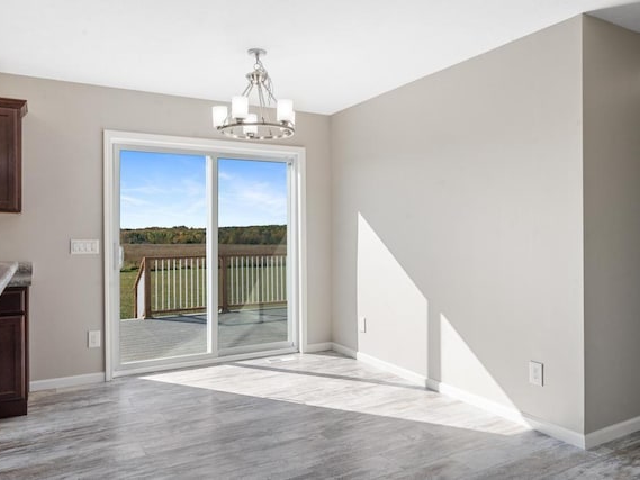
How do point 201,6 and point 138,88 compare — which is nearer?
point 201,6

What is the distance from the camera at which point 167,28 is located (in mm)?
2930

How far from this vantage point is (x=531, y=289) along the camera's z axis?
312 centimetres

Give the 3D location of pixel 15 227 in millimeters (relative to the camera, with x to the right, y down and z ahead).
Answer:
(-2337, -95, 3711)

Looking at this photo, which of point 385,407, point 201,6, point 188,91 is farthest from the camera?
point 188,91

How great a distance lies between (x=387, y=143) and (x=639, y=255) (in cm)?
210

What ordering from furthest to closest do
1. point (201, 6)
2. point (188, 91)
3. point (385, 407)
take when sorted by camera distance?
point (188, 91) → point (385, 407) → point (201, 6)

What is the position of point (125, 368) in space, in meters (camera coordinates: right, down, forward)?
(-1.70, 1.12, 4.26)

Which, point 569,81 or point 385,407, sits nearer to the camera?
point 569,81

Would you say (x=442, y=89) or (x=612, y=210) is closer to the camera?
(x=612, y=210)

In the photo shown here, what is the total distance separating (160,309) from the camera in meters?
4.51

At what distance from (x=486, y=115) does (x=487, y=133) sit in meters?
0.13

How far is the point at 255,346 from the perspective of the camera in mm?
4914

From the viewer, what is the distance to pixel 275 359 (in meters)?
4.77

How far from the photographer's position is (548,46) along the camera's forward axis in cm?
301

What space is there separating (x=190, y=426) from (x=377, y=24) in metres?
2.75

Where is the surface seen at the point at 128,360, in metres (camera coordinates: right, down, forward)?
(-1.70, 1.07, 4.32)

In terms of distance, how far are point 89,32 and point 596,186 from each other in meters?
3.15

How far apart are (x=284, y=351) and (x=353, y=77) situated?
2.73 m

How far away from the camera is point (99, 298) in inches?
160

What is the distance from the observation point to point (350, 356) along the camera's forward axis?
16.0 feet

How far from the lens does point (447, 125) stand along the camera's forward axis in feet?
12.3

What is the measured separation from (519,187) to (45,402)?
3.63 metres
